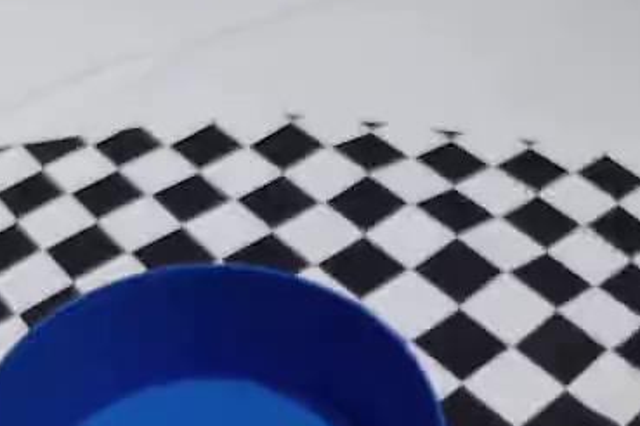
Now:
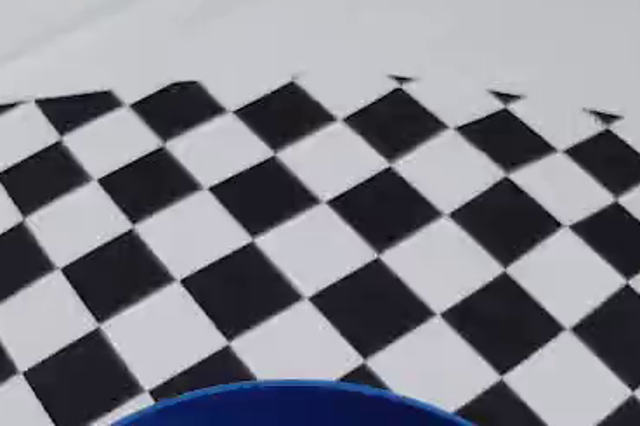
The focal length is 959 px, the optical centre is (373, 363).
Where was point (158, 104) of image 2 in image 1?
[114, 143]
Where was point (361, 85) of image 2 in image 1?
[264, 123]
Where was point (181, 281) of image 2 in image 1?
[132, 253]
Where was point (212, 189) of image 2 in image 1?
[154, 196]
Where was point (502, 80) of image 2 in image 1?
[370, 114]
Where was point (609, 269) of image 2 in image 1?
[446, 231]
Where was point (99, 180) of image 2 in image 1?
[73, 194]
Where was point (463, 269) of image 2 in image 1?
[335, 236]
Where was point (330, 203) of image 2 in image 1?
[239, 200]
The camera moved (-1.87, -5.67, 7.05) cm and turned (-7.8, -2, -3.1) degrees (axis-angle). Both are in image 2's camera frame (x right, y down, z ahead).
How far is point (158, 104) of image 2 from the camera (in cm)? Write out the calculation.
In image 1: (114, 143)
Lens distortion: too large to triangulate
Depth by eye ≈ 23.7 cm
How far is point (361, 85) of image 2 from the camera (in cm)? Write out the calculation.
In image 1: (264, 123)
Lens distortion: too large to triangulate
Depth by eye ≈ 24.4 cm
